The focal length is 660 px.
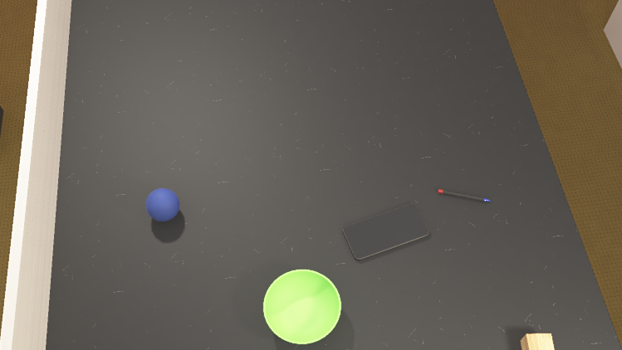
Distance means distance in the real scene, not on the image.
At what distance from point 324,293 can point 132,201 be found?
44.6cm

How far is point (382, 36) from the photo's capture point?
157.1 cm

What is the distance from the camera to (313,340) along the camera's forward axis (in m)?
1.155

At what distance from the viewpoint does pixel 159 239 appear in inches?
51.64

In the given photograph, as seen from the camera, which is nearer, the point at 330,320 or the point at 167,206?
the point at 330,320

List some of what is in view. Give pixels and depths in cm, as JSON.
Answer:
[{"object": "ball", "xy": [162, 205], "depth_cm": 128.1}, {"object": "bowl", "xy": [301, 306], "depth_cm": 122.9}]

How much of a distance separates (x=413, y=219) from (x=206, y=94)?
0.550 m

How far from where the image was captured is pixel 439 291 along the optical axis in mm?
1243

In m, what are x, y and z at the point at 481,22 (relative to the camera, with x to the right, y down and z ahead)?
(0.407, -0.364, 1.586)

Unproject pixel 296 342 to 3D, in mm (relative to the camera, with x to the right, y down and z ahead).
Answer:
(-26, 296, 1154)

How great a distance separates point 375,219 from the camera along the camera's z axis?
131.5 centimetres

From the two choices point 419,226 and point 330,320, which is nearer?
point 330,320

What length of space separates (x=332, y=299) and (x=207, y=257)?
264 mm

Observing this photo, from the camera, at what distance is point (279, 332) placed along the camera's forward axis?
118.1 centimetres

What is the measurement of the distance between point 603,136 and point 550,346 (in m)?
1.502

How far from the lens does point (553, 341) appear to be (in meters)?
1.190

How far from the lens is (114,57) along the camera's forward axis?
61.34 inches
